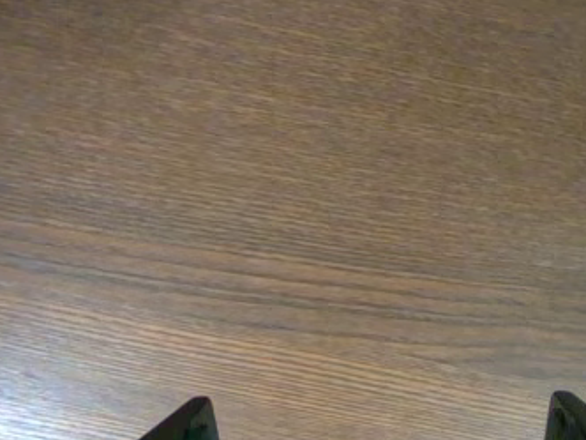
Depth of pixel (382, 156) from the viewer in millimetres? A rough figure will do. 240
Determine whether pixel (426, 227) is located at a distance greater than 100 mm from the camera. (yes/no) Yes.
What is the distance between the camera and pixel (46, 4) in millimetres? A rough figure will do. 261
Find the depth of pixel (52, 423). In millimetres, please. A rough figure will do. 261
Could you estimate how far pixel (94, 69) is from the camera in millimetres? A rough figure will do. 258
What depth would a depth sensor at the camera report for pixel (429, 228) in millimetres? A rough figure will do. 237
